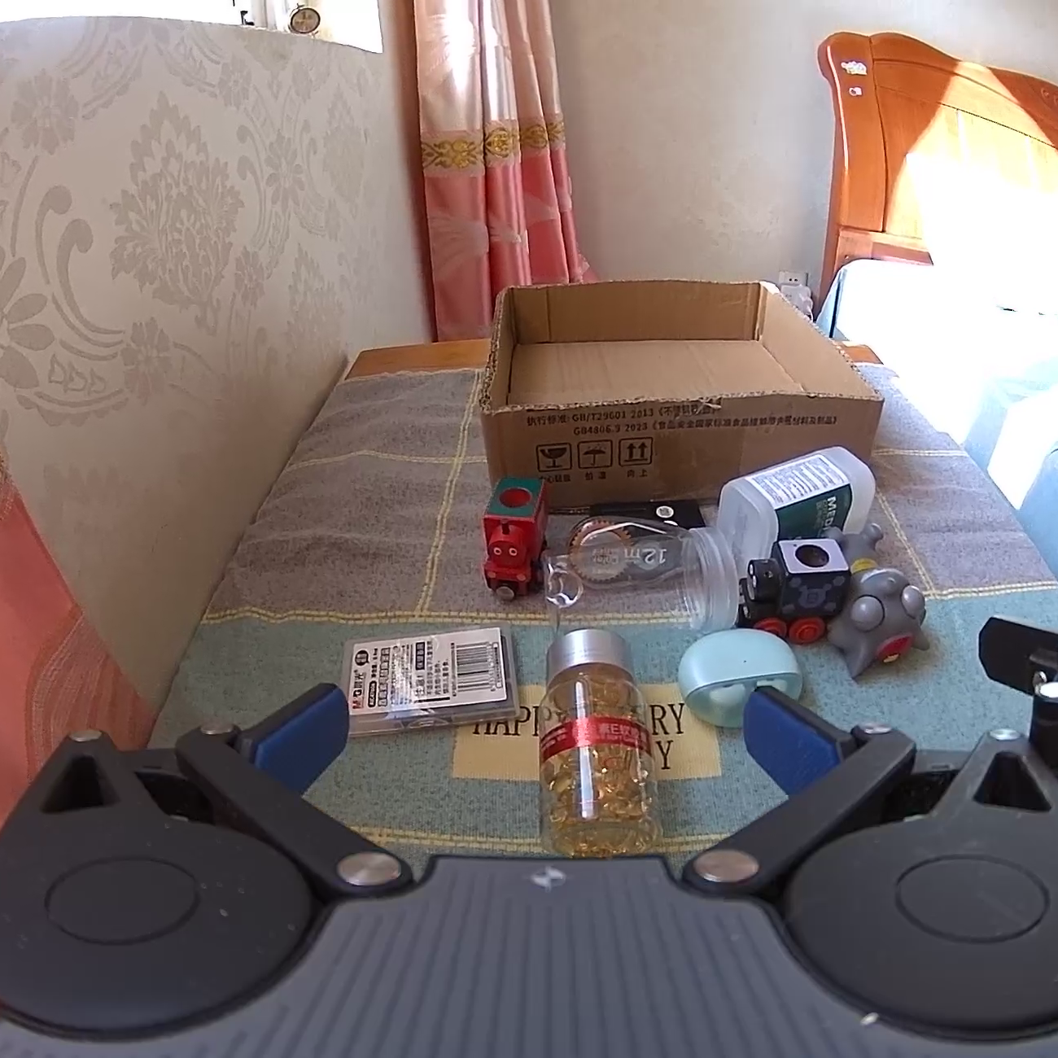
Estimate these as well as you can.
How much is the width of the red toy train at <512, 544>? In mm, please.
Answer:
My estimate is 33 mm.
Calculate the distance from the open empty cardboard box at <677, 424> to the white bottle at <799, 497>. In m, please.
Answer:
It's about 0.09 m.
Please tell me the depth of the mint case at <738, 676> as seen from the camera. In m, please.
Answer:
I'd say 0.26 m.
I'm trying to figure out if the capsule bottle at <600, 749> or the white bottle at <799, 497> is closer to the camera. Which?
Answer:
Pretty sure it's the capsule bottle.
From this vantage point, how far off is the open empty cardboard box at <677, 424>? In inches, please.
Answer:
That's 14 in.
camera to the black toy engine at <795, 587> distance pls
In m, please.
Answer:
Looks like 0.28 m.
